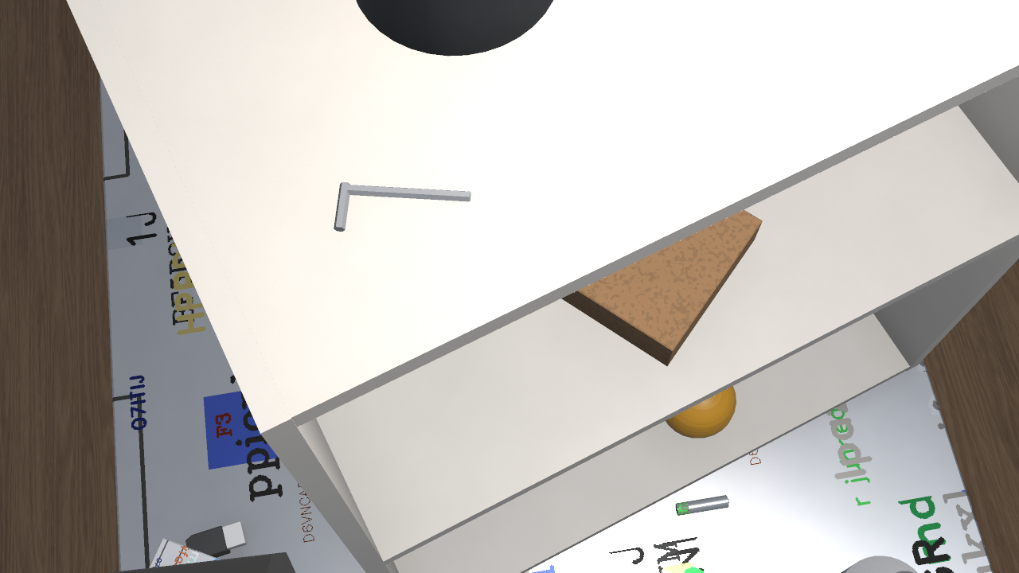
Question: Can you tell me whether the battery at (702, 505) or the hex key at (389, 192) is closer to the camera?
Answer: the hex key

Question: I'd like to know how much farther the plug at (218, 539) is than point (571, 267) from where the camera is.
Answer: 54.4 cm

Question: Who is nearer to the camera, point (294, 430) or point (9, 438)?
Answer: point (294, 430)

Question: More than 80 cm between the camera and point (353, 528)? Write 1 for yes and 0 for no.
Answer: 0

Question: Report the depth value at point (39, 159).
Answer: 207.0 cm

